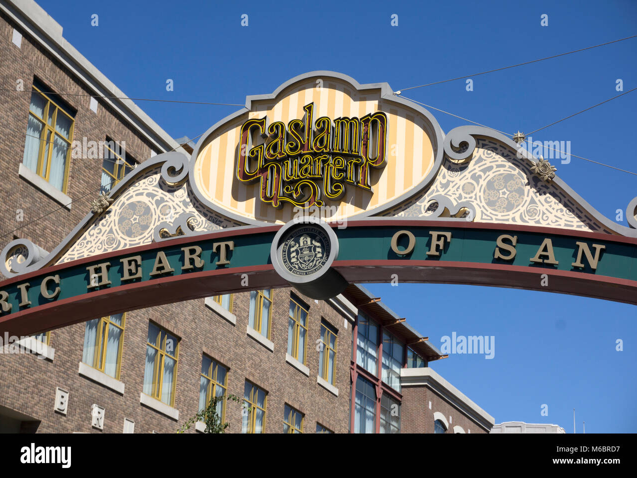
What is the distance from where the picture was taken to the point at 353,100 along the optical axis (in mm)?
11429

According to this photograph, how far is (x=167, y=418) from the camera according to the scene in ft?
83.4

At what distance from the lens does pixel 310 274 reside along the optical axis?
400 inches

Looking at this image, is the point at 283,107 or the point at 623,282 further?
the point at 283,107

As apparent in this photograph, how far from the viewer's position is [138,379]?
79.9 feet

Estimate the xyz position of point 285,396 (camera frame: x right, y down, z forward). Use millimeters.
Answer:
(-1143, 5381, 31330)

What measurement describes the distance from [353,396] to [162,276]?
26.9 m

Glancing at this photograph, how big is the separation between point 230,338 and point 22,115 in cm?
1075

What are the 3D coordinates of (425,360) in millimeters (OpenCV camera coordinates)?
(5537, 6271, 47302)

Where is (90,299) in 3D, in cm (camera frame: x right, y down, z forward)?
(-276, 73, 1113)

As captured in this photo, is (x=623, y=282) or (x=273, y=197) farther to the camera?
(x=273, y=197)

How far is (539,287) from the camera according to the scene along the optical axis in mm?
9855

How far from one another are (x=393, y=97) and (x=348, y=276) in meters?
2.37

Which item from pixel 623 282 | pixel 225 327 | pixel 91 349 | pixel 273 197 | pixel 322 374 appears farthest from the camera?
pixel 322 374

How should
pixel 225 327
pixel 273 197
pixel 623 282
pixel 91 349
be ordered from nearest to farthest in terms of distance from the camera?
1. pixel 623 282
2. pixel 273 197
3. pixel 91 349
4. pixel 225 327

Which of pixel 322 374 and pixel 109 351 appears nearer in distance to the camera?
pixel 109 351

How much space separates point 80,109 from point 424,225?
15157mm

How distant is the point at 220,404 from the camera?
28256 millimetres

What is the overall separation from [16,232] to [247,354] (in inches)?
432

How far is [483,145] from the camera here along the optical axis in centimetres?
1065

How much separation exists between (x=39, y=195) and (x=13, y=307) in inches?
405

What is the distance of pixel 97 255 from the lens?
11380 mm

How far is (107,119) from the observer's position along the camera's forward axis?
2425 centimetres
